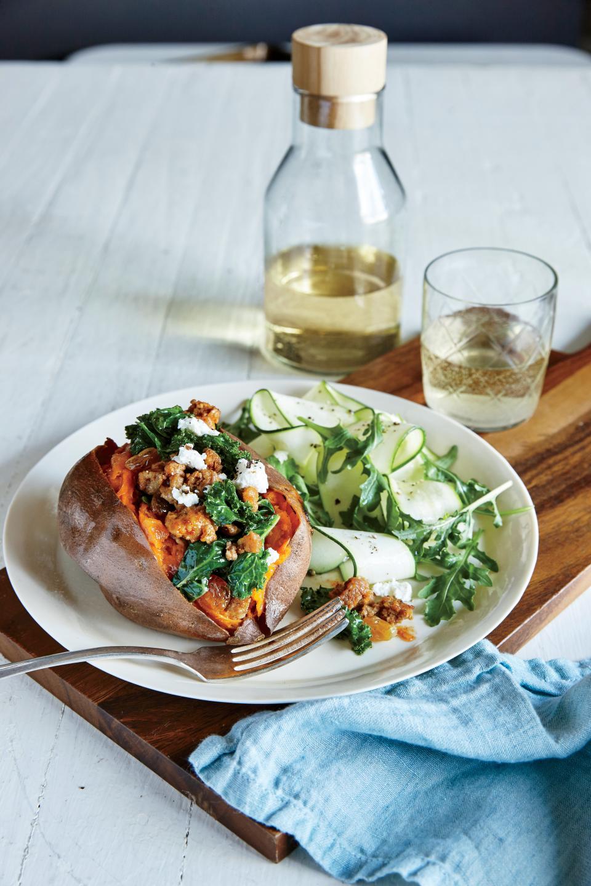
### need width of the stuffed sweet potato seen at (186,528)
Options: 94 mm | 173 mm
94 mm

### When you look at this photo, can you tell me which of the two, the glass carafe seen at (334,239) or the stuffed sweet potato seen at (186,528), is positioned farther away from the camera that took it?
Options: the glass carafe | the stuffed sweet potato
the glass carafe

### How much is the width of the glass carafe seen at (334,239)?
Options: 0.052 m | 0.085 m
0.085 m

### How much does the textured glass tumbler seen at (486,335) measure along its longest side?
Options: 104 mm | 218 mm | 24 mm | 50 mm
104 mm

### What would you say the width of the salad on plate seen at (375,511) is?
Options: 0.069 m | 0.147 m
0.147 m

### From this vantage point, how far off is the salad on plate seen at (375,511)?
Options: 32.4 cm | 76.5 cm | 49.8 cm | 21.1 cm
76.5 cm

